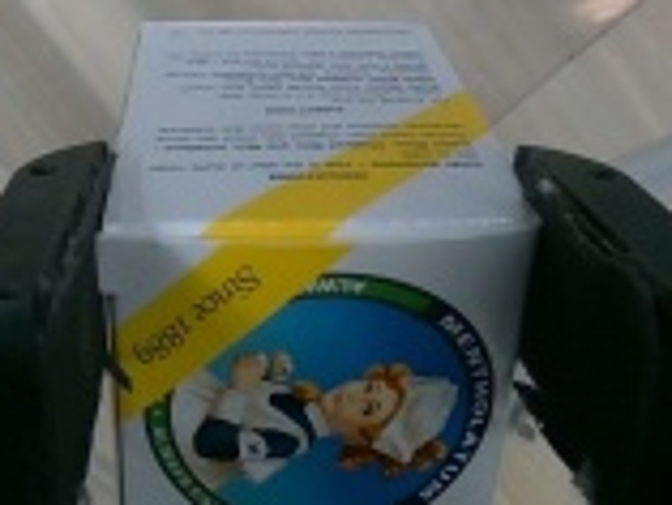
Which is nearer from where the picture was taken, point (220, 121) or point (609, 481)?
point (609, 481)

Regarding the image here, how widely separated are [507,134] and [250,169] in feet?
0.489

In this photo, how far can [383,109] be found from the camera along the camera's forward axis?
11.8 cm

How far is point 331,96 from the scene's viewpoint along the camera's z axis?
121 mm

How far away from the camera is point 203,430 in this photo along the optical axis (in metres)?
0.095

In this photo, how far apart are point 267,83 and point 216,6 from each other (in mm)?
98

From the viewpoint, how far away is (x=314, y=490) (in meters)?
0.099

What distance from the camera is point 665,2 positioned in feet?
0.775

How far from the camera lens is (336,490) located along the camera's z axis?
10.0 cm

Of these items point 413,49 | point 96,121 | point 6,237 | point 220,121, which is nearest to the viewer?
point 6,237

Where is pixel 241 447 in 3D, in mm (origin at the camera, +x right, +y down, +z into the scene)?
(-10, 20, 96)

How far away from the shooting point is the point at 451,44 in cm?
22.7

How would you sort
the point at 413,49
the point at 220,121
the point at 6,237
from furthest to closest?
1. the point at 413,49
2. the point at 220,121
3. the point at 6,237

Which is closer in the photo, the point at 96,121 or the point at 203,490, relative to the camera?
the point at 203,490

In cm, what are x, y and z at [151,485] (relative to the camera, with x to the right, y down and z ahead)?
(-1.9, 2.4, 9.7)

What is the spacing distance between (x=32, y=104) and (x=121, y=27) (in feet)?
0.091

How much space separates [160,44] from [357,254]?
0.216 feet

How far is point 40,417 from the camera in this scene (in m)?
0.073

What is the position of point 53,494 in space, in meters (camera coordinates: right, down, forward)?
(-0.023, 0.020, 0.076)

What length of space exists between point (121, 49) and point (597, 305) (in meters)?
0.156

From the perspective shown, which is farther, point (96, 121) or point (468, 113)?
point (96, 121)

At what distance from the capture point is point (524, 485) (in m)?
0.250
